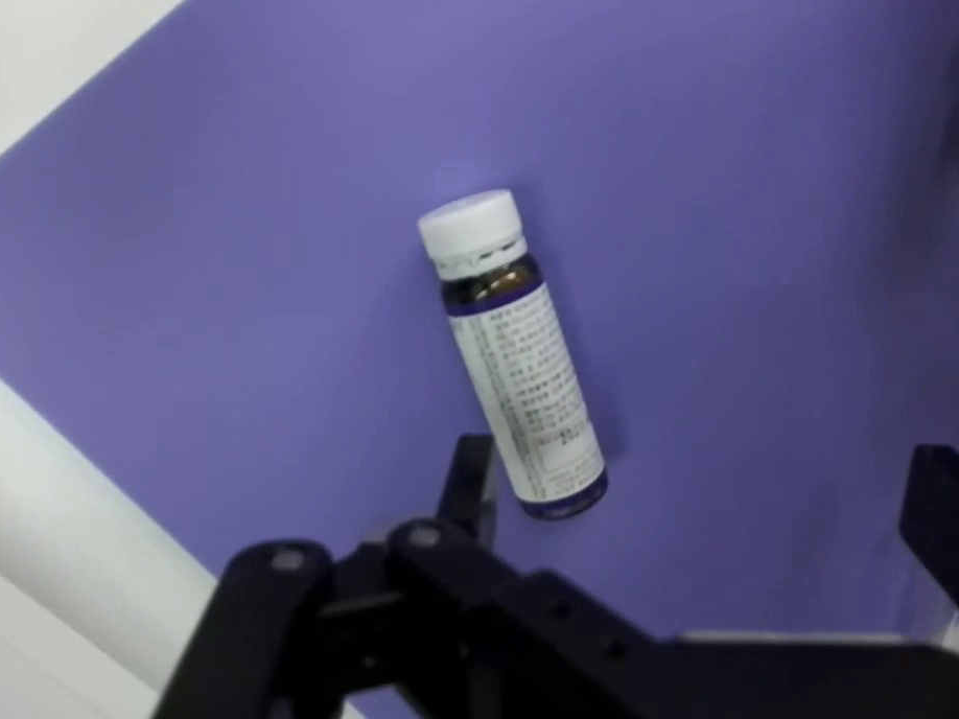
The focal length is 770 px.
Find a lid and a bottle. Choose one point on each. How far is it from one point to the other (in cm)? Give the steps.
Lid: pixel (471, 226), depth ≈ 16.6 cm
Bottle: pixel (495, 291), depth ≈ 16.9 cm
Gap in the image plane ≈ 1.4 cm
Depth gap = 16.9 - 16.6 = 0.3 cm
Distance = √(gap in the image plane² + depth gap²) = √(1.4² + 0.3²) = 1.4 cm
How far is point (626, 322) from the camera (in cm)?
19.4
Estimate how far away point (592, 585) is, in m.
0.22
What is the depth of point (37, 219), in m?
0.17
